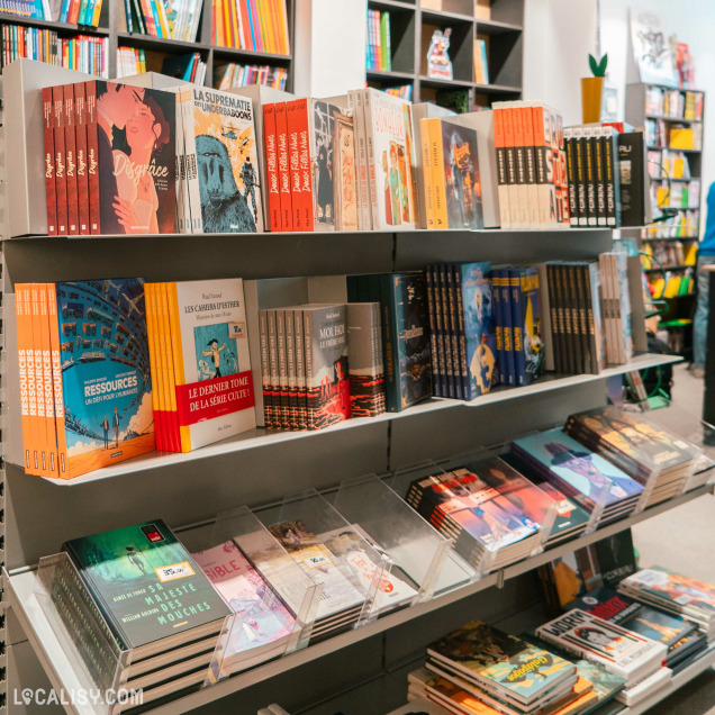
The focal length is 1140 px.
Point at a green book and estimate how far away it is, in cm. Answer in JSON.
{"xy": [147, 588], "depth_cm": 173.5}
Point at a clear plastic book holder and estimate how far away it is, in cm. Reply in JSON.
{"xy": [103, 653], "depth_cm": 165.3}
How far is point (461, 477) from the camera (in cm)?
234.6
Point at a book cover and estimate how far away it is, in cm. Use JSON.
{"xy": [103, 371], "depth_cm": 175.4}
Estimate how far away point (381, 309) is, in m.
2.104
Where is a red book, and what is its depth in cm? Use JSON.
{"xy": [92, 156], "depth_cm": 167.7}
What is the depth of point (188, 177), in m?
1.801
